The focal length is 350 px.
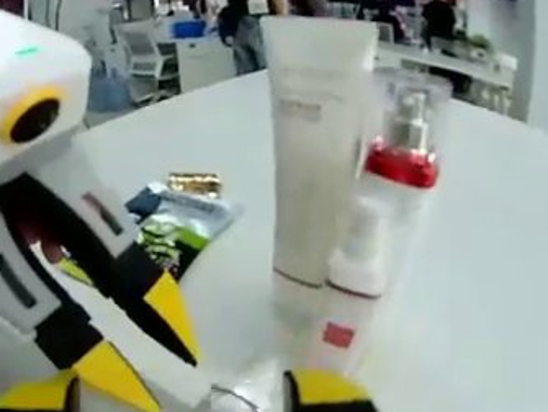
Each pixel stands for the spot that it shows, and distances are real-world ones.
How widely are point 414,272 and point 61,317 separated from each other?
266mm

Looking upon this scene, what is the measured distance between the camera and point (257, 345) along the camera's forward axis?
211 millimetres

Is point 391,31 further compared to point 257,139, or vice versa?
point 391,31

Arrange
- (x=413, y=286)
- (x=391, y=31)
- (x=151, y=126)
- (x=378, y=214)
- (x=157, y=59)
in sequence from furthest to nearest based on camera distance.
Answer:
1. (x=391, y=31)
2. (x=157, y=59)
3. (x=151, y=126)
4. (x=413, y=286)
5. (x=378, y=214)

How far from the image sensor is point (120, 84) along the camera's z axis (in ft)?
10.32

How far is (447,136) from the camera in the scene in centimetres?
60.5

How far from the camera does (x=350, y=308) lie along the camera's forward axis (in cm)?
15.0

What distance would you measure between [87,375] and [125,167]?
0.38m

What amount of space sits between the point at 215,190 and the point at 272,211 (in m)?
0.08

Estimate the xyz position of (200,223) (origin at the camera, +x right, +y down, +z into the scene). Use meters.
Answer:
(-0.070, 0.016, 0.323)

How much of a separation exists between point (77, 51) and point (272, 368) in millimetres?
196

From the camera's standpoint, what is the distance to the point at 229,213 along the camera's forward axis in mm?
345

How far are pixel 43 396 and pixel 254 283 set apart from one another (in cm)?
19.6

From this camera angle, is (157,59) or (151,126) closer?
(151,126)

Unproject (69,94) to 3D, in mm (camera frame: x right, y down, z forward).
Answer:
(-69, -41, 100)

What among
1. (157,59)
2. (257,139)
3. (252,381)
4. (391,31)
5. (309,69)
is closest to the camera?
(309,69)

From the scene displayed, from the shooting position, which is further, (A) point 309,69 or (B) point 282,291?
(B) point 282,291

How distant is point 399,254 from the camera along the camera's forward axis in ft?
0.55

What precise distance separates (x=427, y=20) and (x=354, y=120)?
4.01m

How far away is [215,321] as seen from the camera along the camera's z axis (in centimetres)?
22.6

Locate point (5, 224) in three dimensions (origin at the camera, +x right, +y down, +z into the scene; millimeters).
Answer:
(-109, 7, 109)

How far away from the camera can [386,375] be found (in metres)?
0.19

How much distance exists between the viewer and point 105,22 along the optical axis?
3.19 meters
